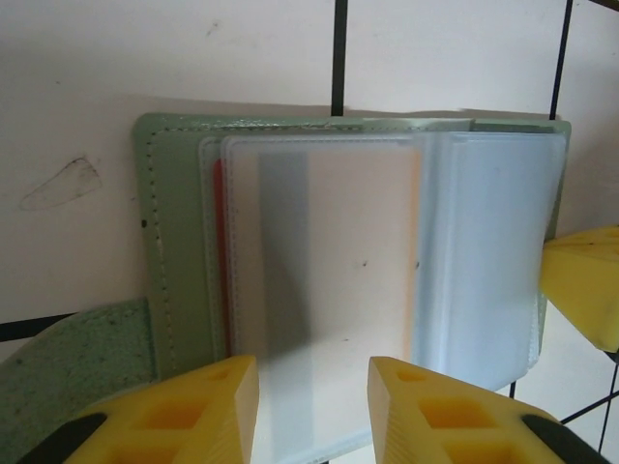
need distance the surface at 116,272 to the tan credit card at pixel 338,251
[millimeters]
56 mm or so.

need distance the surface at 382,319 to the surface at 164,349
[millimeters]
64 mm or so.

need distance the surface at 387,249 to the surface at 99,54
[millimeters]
87 mm or so.

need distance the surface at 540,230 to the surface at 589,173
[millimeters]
50 mm or so.

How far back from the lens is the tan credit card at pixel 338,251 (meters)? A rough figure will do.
0.11 m.

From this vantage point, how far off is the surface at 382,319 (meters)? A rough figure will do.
Maybe 0.12 m.

